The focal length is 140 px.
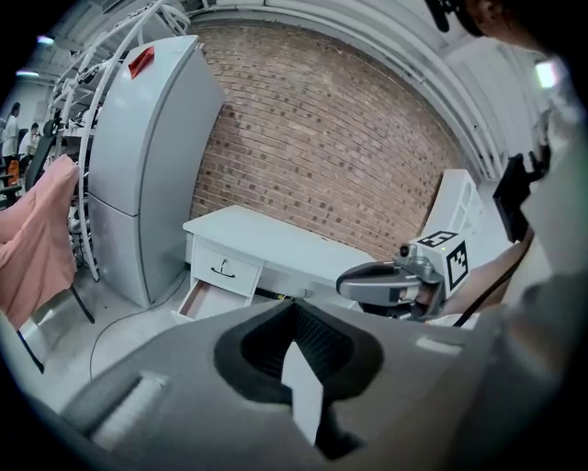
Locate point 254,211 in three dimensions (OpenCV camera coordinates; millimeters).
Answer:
(-296, -178, 1039)

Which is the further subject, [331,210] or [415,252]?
[331,210]

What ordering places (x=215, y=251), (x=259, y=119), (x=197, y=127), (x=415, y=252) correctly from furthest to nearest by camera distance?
(x=259, y=119) → (x=197, y=127) → (x=215, y=251) → (x=415, y=252)

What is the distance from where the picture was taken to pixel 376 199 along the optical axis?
1.093 m

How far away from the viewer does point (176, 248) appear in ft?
2.901

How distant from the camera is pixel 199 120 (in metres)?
0.590

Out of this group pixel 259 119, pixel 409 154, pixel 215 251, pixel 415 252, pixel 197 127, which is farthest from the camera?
pixel 409 154

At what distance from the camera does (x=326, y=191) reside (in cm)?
103.9

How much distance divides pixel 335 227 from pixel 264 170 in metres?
0.729

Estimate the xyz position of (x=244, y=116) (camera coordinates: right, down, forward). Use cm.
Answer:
(-35.1, -85.5, 79.6)

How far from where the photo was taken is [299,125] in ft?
2.804

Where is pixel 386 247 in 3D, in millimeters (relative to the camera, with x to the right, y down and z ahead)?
(958, 141, 1271)

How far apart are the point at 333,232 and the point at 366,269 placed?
3.295 ft

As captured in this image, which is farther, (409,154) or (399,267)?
(409,154)

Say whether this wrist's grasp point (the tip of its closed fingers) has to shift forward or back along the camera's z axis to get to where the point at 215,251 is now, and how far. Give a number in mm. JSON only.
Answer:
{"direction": "forward", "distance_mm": 435}

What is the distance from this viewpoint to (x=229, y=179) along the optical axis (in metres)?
0.943

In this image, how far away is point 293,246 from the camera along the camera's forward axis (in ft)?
2.335

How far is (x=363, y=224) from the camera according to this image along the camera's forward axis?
1161 millimetres

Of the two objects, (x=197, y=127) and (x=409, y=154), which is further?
(x=409, y=154)

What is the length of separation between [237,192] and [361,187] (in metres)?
0.989

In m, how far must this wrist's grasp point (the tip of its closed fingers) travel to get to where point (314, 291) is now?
1.189

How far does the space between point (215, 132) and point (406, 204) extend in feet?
5.875

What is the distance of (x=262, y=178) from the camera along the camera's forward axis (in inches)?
38.02

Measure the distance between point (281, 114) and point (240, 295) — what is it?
4.127 feet

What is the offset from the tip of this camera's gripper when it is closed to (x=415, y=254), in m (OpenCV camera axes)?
(0.174, -0.023, 0.056)

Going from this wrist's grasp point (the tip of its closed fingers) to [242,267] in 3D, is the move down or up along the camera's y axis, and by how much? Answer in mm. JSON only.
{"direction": "down", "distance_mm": 90}

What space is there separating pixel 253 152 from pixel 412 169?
1443mm
